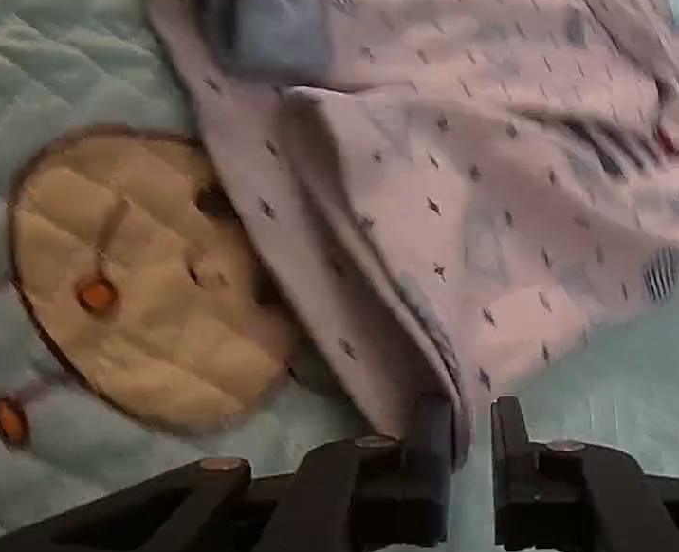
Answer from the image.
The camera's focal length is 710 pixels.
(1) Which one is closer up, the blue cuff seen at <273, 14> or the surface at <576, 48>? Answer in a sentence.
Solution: The blue cuff seen at <273, 14> is the nearer one.
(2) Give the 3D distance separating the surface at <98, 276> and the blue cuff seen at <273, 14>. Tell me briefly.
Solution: About 9.9 cm, straight-line.
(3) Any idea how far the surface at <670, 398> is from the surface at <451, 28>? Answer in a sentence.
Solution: I get 18.1 cm.
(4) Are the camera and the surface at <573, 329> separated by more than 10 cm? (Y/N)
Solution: Y
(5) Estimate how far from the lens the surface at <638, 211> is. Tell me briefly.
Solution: 29.3 cm from the camera.
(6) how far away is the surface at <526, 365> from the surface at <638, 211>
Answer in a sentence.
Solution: They're about 12.0 cm apart.
